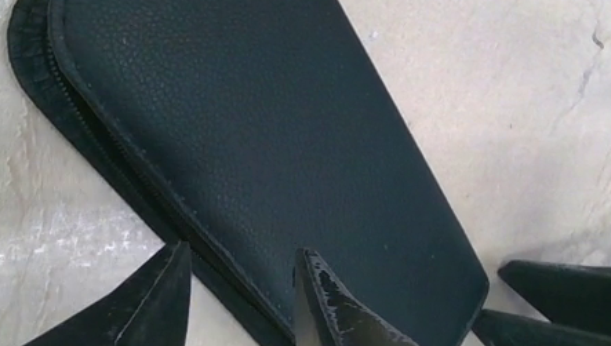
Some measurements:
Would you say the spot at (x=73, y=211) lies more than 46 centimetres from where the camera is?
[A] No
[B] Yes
[A]
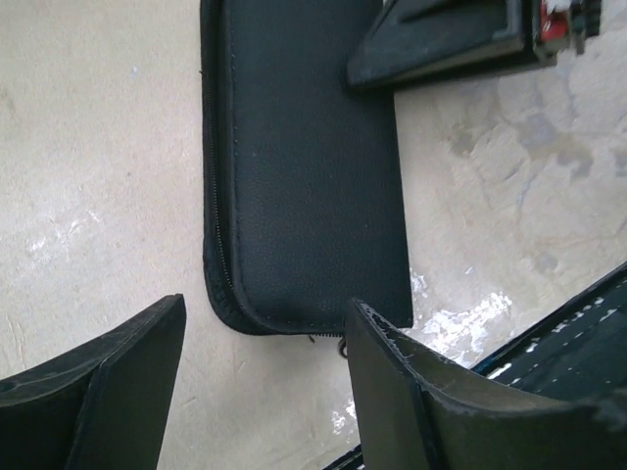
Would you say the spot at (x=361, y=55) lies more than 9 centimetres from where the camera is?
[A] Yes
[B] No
[A]
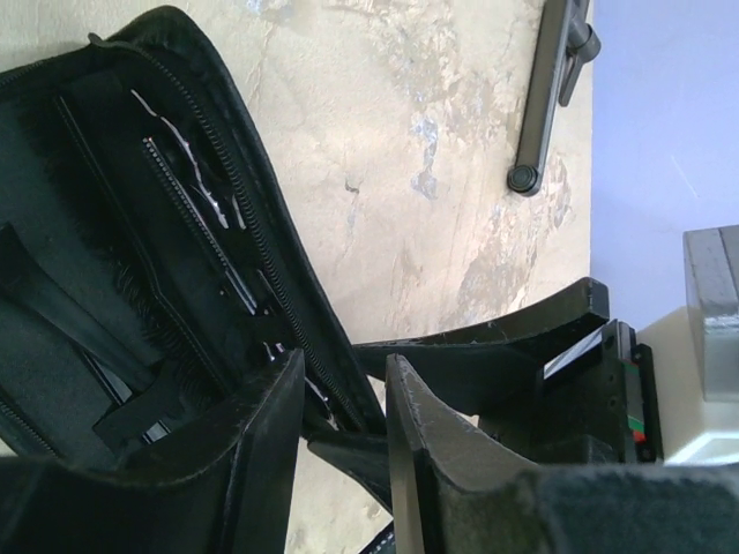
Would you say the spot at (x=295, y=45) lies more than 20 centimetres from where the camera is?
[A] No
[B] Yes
[B]
